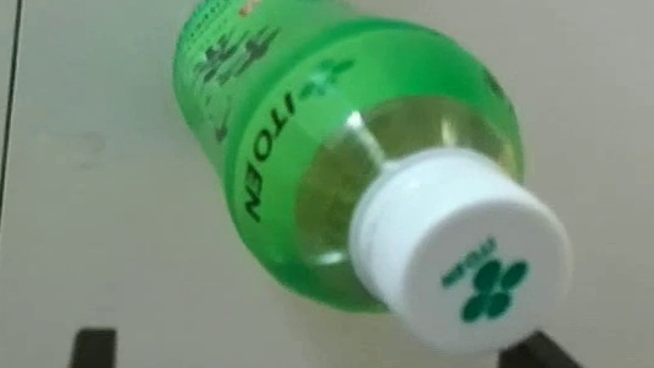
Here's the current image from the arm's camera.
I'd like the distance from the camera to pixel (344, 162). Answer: 0.186 m
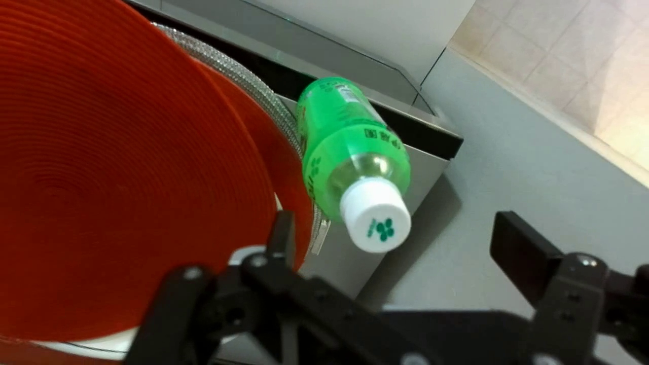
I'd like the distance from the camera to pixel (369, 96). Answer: 0.382 m
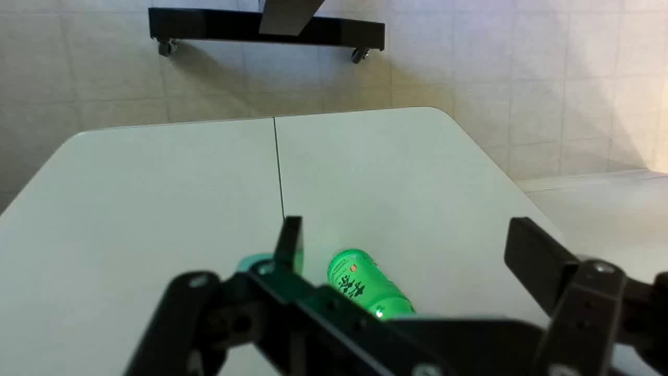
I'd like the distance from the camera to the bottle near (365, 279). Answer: 0.448 m
